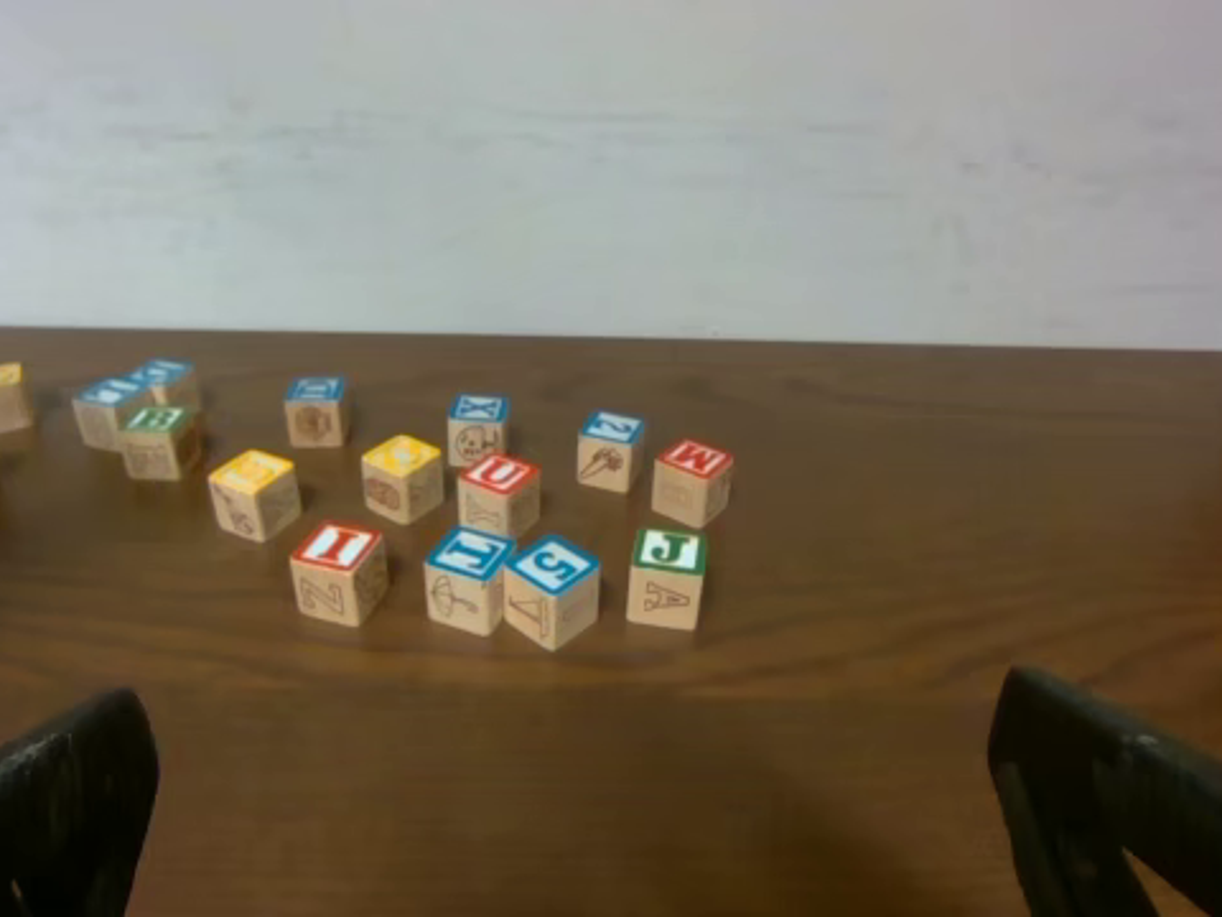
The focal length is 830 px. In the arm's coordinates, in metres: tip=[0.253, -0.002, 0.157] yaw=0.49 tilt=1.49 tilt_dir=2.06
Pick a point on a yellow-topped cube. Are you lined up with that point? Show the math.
Yellow-topped cube: pixel (400, 469)
Going straight down, the gripper lands: below the image
Offset right in the image ≈ -0.076 m
Offset up in the image ≈ 0.280 m
Image right, in the arm's axes = (cos(yaw), sin(yaw)) = (cos(0.49), sin(0.49)) = (0.882, 0.471)
Image up, in the arm's axes = (-sin(yaw), cos(yaw)) = (-0.471, 0.882)
Move = offset right × image right + offset up × image up = -0.076 × (0.882, 0.471) + 0.280 × (-0.471, 0.882) = (-0.199, 0.211) m
New position = tip + move = (0.253, -0.002) + (-0.199, 0.211) = (0.054, 0.209) m
Distance to move = √((-0.199)² + 0.211²) = 0.290 m
Lined up (within 0.02 m)? 0.290 ≥ 0.02, so no
